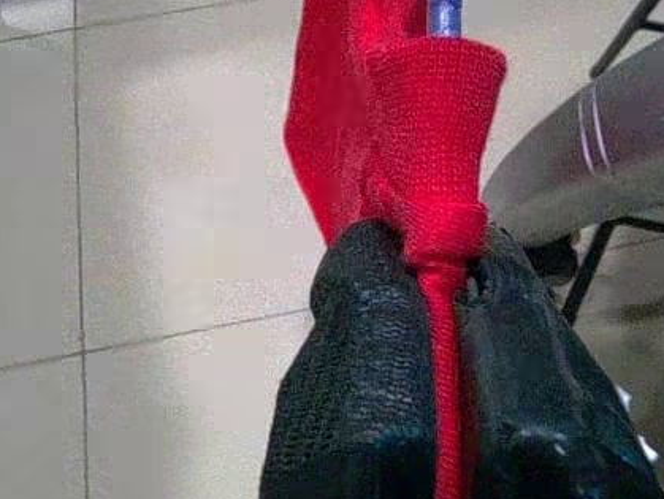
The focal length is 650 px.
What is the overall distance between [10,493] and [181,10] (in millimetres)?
757

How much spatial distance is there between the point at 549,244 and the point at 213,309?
51.7 cm

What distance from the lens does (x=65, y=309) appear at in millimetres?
924

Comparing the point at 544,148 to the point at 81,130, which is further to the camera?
the point at 81,130

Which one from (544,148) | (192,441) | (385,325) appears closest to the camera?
(385,325)

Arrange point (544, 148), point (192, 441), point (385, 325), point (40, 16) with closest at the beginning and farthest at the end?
1. point (385, 325)
2. point (544, 148)
3. point (192, 441)
4. point (40, 16)

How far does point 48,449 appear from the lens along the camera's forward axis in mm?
869

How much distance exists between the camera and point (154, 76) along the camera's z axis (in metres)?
1.03

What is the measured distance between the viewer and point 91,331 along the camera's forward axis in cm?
91.1

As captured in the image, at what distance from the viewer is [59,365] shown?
0.90m

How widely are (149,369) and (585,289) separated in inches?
23.05

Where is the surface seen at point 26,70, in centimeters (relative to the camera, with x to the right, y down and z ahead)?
(-49.2, -29.0, 105.1)

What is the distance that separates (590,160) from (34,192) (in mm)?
842

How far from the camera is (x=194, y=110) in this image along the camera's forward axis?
1006mm

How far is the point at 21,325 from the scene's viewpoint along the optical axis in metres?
0.92

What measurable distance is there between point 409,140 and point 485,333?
23 mm

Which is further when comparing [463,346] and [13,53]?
[13,53]

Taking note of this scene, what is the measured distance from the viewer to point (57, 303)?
92.7cm

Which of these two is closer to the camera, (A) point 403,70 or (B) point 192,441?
(A) point 403,70

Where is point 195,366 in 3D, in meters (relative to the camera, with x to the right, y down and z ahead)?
(-0.180, 0.156, 0.884)

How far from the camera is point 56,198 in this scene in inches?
38.41

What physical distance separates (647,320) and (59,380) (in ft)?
2.63

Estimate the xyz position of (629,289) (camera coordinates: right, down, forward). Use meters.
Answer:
(0.418, 0.057, 0.881)
